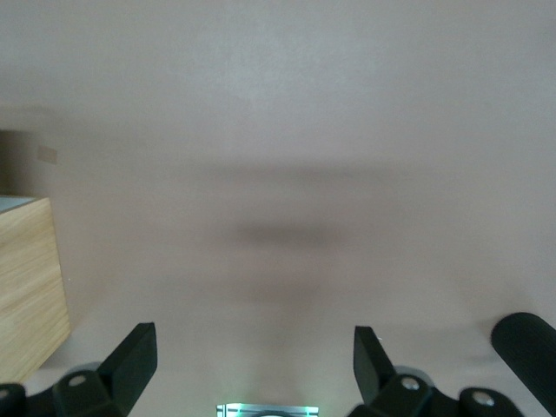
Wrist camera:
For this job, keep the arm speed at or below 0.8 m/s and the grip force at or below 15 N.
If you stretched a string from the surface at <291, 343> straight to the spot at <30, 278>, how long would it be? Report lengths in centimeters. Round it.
43 cm.
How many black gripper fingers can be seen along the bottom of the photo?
There are two black gripper fingers.
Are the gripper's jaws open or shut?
Open
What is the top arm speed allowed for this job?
0.8 m/s
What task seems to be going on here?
No clear task can be seen
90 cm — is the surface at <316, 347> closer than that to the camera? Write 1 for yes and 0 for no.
1
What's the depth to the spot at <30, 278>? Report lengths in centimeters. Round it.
50 cm.
